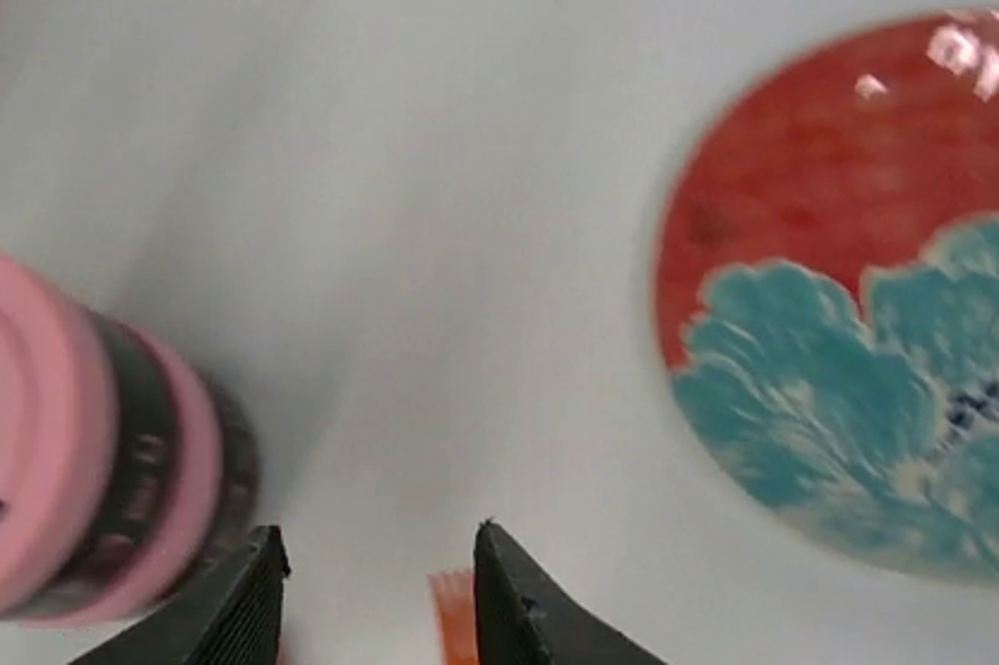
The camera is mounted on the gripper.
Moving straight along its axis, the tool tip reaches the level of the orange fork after 11.0 centimetres.
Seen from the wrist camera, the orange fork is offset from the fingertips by 2.7 centimetres right.
